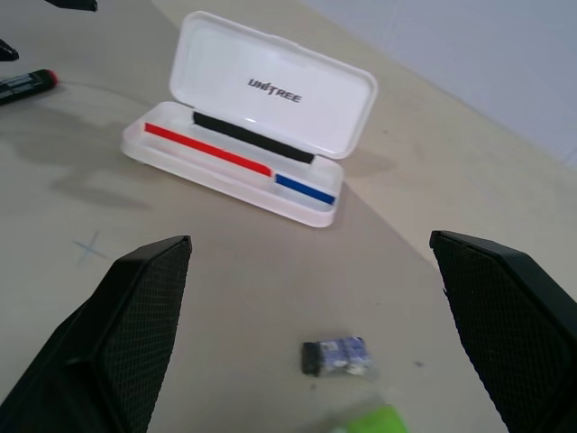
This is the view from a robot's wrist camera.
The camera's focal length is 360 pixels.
In this picture, how far from the camera is point (187, 253) (centimetres)? Reply in plain English.
Around 10.1 cm.
Depth to point (206, 177), please. I need it in centimetres. Reply in plain English.
It's 28.6 cm away.
Please tell me the depth of point (174, 332) as seen from the camera. I need it in centimetres. Reply in plain English.
8.8 cm, roughly.
closer to camera: point (434, 166) or point (97, 259)? Reply in plain English.
point (97, 259)
how far point (174, 332) from point (183, 63)
I need it in centimetres. Reply in plain English.
29.1 cm or so.
